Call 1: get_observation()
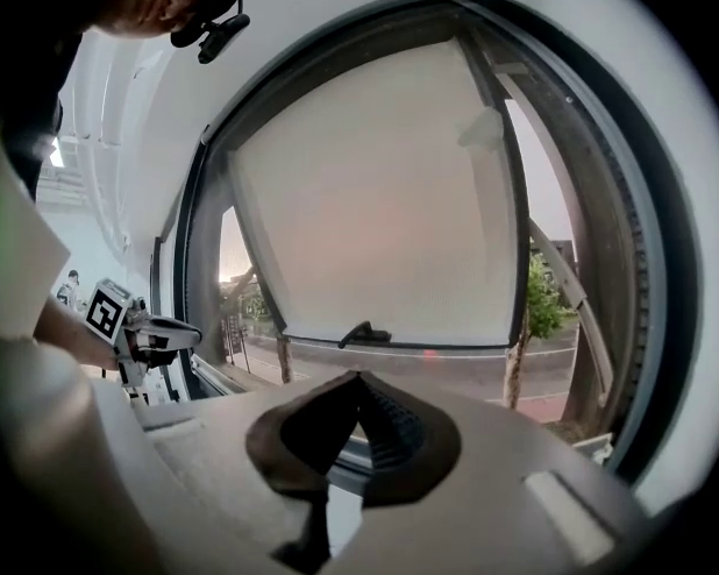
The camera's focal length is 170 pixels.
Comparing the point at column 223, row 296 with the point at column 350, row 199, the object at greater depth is the point at column 223, row 296.
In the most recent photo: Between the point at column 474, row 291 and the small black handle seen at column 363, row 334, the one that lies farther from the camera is the small black handle seen at column 363, row 334.
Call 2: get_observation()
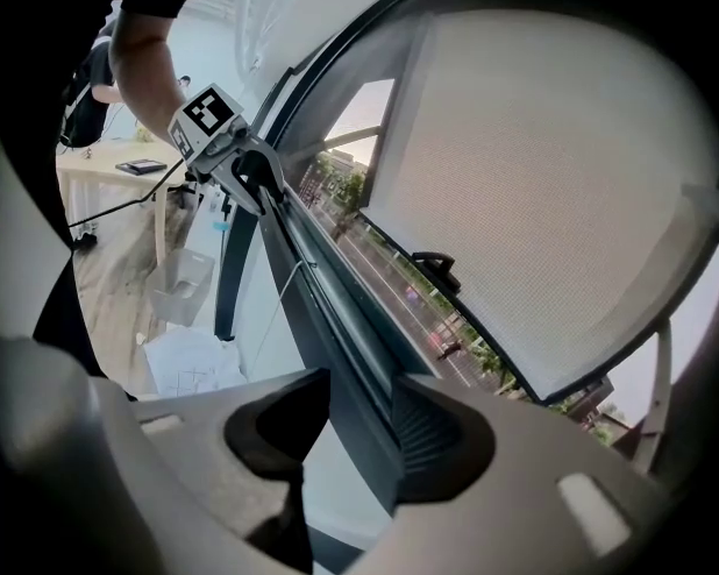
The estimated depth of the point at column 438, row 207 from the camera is 41 cm.
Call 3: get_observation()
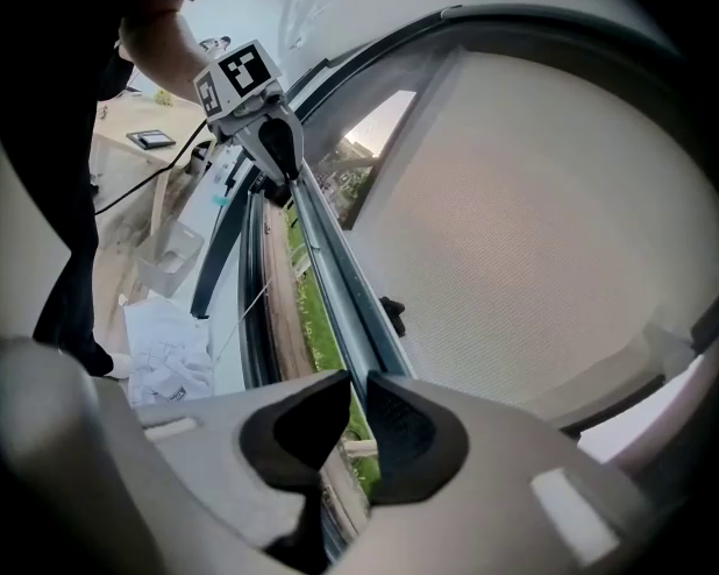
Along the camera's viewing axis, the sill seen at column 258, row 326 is 23 cm out.
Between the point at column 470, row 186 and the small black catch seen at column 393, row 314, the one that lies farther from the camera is the small black catch seen at column 393, row 314.
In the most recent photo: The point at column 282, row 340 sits 26 cm from the camera.
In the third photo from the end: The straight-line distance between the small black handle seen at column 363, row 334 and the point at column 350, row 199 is 38 cm.
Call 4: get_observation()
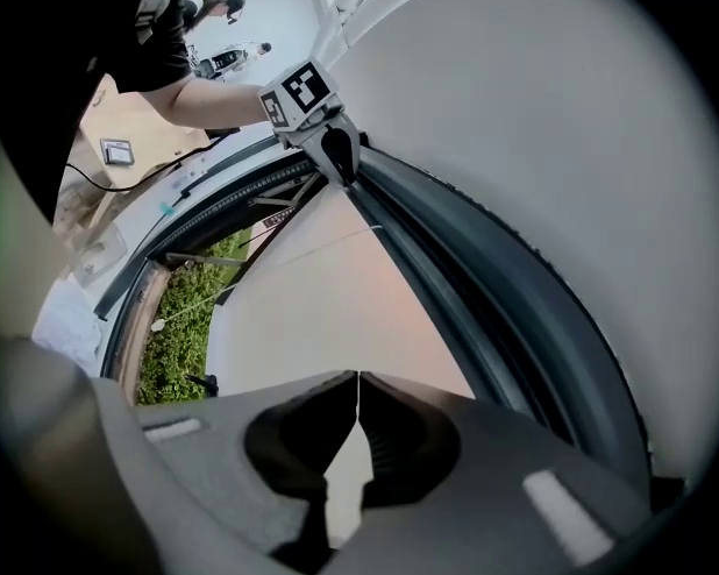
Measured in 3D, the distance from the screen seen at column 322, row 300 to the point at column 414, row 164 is 35 cm.
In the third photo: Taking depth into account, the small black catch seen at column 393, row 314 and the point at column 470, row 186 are 37 cm apart.
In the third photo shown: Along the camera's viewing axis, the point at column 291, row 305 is 34 cm out.
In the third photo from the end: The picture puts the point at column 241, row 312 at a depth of 69 cm.
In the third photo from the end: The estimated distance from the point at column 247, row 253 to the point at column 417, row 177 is 61 cm.
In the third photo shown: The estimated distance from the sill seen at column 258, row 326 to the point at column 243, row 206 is 47 cm.
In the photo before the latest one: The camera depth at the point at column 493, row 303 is 29 cm.
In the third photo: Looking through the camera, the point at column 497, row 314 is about 29 cm away.
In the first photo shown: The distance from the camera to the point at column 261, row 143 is 44 cm.
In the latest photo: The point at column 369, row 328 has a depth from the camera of 28 cm.
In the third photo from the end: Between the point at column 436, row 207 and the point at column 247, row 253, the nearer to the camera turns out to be the point at column 436, row 207.
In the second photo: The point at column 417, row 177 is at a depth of 43 cm.
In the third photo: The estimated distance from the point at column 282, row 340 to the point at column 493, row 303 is 39 cm.
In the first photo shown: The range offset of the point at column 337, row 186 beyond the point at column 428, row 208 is 6 cm.
